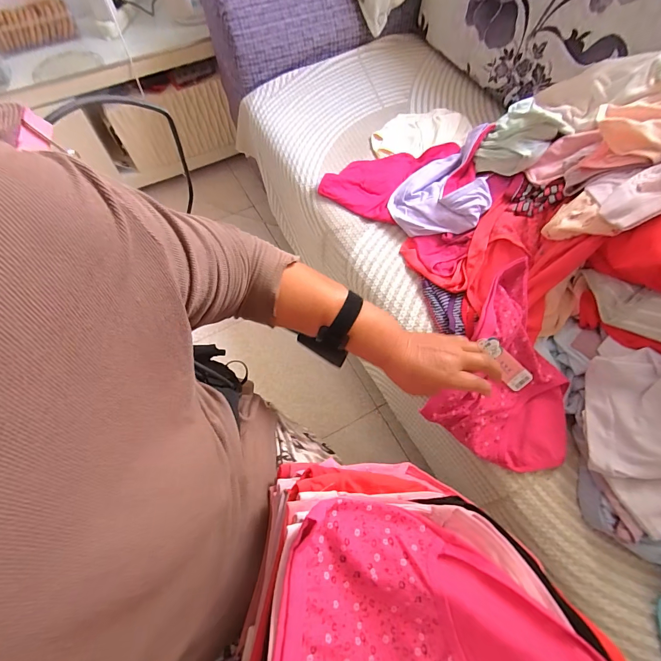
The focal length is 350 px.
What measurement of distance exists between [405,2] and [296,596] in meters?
1.178

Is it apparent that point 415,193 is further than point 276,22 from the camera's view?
No

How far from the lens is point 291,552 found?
0.853ft

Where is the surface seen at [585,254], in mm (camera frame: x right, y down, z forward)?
(334, -100, 462)

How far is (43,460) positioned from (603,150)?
0.686 meters

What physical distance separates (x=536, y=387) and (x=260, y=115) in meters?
0.808

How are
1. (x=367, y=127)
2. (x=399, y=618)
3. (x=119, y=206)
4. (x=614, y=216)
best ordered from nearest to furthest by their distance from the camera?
(x=119, y=206)
(x=399, y=618)
(x=614, y=216)
(x=367, y=127)

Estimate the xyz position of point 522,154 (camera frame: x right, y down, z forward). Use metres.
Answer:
(0.314, -0.288, 0.576)

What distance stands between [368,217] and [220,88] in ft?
2.507

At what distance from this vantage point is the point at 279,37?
0.815 metres

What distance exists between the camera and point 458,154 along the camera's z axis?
651mm

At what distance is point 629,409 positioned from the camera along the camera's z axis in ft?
1.356

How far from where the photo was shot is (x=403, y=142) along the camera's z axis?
2.455 ft

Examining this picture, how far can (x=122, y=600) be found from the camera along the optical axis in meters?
0.207

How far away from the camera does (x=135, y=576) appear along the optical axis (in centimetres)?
21.2

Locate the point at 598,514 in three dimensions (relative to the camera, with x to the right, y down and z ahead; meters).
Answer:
(0.313, 0.214, 0.411)

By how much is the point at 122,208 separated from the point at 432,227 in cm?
51.4

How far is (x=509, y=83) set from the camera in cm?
74.8

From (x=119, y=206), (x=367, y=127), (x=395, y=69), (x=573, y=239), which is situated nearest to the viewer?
(x=119, y=206)

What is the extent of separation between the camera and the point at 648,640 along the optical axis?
1.241 ft

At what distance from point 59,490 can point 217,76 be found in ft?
3.934

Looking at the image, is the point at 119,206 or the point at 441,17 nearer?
the point at 119,206

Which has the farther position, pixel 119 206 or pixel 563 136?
pixel 563 136
